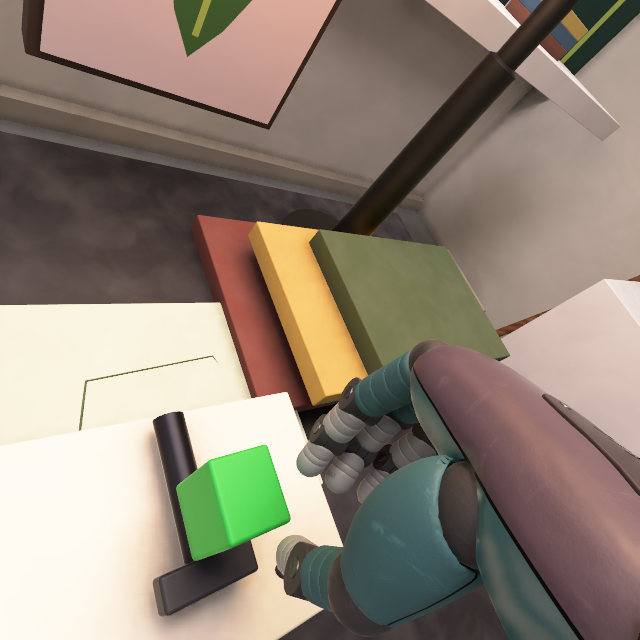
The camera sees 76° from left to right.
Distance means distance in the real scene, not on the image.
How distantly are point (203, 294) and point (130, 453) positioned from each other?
26.3 centimetres

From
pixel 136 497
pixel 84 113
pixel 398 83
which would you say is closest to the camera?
pixel 136 497

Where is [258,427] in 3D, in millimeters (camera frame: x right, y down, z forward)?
(-43, 76, 291)

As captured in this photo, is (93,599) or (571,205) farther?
(571,205)

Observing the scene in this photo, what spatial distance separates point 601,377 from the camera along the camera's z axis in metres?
1.184

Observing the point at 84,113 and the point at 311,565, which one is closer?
the point at 311,565

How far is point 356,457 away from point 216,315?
0.981 ft

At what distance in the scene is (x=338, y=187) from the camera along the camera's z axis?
2.354 metres

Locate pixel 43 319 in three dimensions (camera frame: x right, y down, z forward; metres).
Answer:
(-0.235, 0.000, 0.350)

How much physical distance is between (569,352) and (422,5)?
1460 mm

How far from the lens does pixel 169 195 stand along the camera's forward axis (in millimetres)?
530

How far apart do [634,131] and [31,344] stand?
2.560 metres

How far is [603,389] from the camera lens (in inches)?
46.51

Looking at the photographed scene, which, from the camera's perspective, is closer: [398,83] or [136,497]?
[136,497]

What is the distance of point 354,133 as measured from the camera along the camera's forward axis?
2.119m

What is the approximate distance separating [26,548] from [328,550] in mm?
154

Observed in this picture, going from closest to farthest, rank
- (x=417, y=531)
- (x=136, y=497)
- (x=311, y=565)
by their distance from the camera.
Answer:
(x=417, y=531) → (x=311, y=565) → (x=136, y=497)

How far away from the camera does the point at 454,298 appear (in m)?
0.589

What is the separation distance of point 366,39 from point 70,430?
1886 mm

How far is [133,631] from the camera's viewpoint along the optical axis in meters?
0.197

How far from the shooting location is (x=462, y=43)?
6.168 feet

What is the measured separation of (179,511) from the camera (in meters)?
0.217

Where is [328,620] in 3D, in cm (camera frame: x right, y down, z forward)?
(0.8, 26.5, 36.3)
